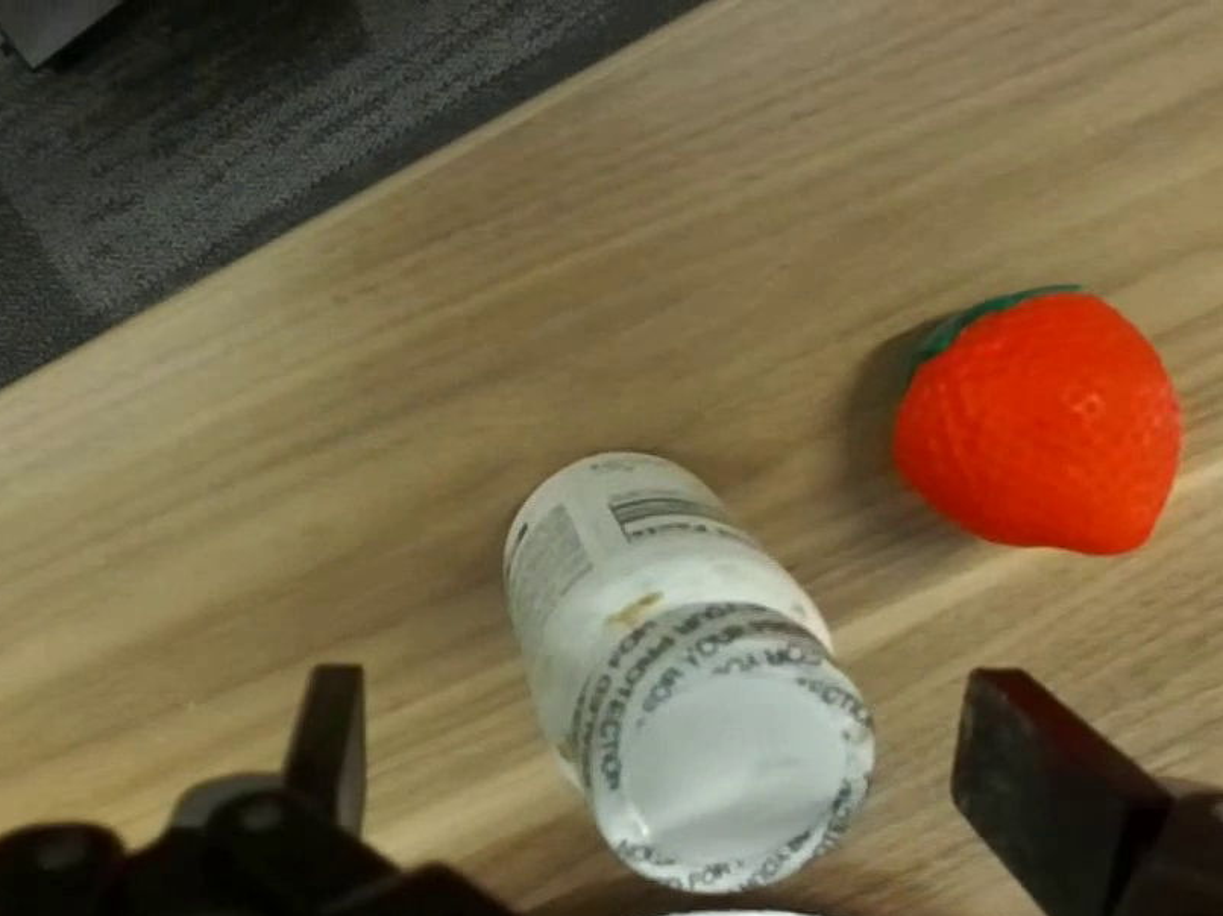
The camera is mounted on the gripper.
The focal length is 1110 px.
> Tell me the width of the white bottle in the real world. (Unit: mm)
roughly 43mm
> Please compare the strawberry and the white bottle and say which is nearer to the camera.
The nearer one is the white bottle.
